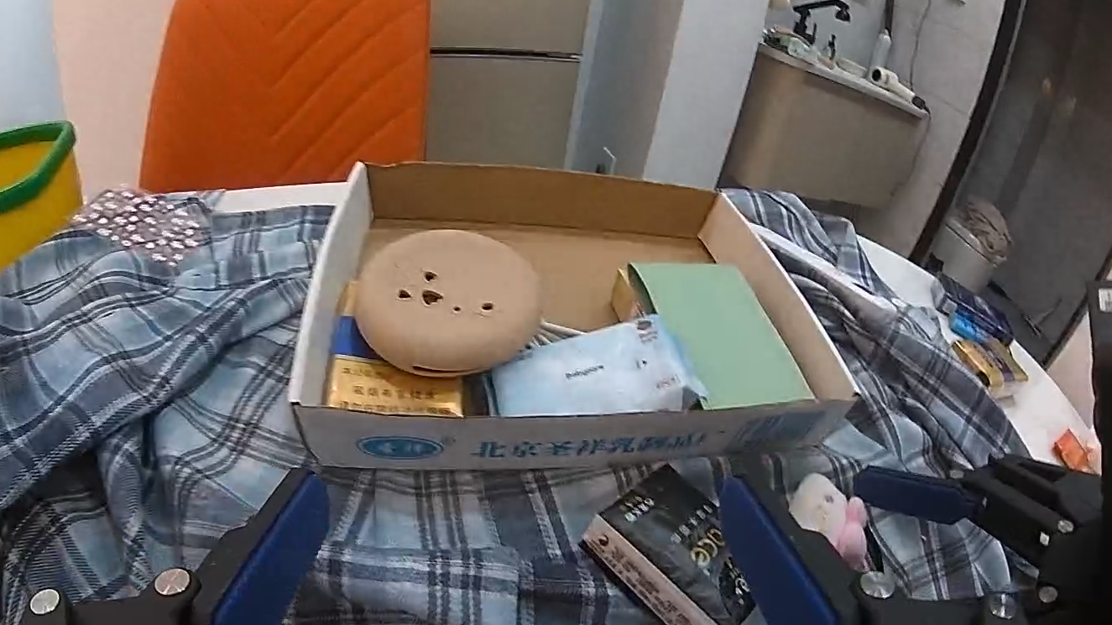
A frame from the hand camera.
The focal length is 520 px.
Estimate the camera's range to the plush toy.
=> Approximately 16.8 cm.
What's the camera's distance to the box?
=> 18.5 cm.
how big is the tissue pack lengthwise
=> 7.9 cm.
what is distance of the tissue pack to the camera
=> 19.7 cm.
how far between the box at pixel column 574, row 439 and the tissue pack at pixel column 596, row 372
=> My estimate is 2.8 cm.
